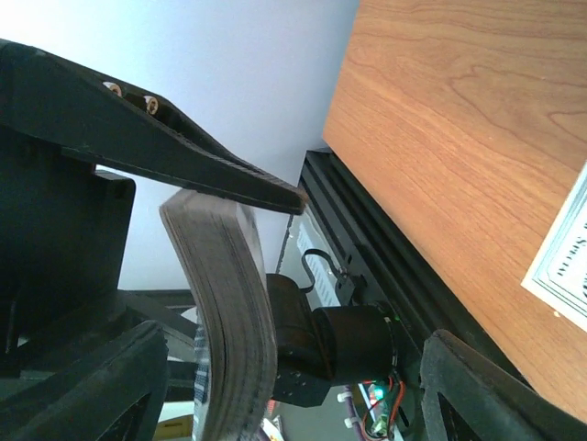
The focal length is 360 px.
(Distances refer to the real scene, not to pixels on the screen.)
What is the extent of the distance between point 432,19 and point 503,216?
0.552 ft

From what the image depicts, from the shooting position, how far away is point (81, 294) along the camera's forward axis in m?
0.132

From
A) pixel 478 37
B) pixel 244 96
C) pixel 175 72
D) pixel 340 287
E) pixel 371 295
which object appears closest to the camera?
pixel 478 37

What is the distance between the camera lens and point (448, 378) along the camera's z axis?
0.249 feet

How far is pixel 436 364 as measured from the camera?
0.082 metres

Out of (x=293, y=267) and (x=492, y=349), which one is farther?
(x=293, y=267)

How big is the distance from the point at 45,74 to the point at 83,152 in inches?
0.75

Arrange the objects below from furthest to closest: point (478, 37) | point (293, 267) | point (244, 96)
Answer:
point (293, 267)
point (244, 96)
point (478, 37)

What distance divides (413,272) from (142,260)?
1.412 ft

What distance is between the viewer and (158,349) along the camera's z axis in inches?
3.45

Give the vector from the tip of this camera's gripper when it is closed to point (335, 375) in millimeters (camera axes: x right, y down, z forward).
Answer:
(30, 82, 171)

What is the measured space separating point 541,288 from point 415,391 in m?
0.138

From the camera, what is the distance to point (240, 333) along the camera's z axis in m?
0.076

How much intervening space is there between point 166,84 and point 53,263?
375 millimetres

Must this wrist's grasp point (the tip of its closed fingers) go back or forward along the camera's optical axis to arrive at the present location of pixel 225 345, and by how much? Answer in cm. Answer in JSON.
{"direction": "back", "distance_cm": 2.0}

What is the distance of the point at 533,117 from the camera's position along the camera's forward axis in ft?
0.637

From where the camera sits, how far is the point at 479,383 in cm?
6.4

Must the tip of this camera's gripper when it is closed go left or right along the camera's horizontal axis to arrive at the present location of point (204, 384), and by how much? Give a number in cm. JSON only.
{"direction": "left", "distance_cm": 2.1}

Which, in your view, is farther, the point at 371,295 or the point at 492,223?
the point at 371,295

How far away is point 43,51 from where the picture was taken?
83 mm

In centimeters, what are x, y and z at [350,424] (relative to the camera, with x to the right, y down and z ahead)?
(5.5, 19.8, 34.7)

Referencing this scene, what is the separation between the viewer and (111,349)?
7.6 centimetres

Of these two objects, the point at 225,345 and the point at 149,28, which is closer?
the point at 225,345

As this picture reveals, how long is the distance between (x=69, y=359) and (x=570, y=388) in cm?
21.3

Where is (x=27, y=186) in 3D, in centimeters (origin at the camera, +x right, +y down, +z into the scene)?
(-7.2, -0.9, 9.7)

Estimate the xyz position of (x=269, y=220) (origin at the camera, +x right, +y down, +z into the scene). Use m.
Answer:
(-0.040, 0.000, 0.589)

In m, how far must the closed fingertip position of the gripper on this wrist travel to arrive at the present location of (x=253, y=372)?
0.021
